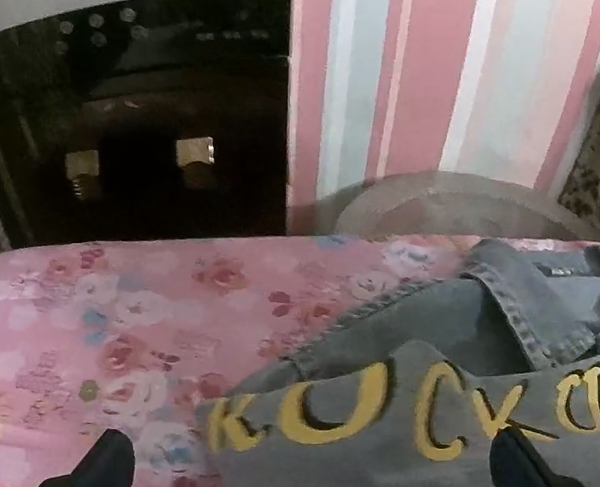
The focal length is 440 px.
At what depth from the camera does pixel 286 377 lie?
0.741 ft

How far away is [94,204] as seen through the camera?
49.7 cm

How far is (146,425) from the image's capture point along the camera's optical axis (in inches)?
8.18

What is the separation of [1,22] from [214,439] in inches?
15.89

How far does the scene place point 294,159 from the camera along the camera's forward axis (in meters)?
0.81

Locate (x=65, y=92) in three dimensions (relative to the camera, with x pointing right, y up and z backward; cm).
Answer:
(-22.7, 15.6, -36.8)

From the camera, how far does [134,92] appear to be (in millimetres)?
389

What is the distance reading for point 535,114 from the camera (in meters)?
0.76

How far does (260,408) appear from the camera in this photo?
196mm

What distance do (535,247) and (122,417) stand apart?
346mm

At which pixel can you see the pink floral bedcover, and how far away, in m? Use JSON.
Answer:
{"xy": [62, 353], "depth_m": 0.240}

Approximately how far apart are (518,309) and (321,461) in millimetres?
147

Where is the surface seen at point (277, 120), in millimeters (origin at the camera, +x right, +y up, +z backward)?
(-23, 127, -438)

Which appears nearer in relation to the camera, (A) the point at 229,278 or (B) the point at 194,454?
(B) the point at 194,454

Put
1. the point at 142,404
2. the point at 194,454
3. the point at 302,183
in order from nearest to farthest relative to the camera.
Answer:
the point at 194,454
the point at 142,404
the point at 302,183

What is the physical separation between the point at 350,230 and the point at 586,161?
0.58 metres

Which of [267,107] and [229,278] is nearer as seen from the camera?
[229,278]

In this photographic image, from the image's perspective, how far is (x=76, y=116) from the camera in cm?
39.6
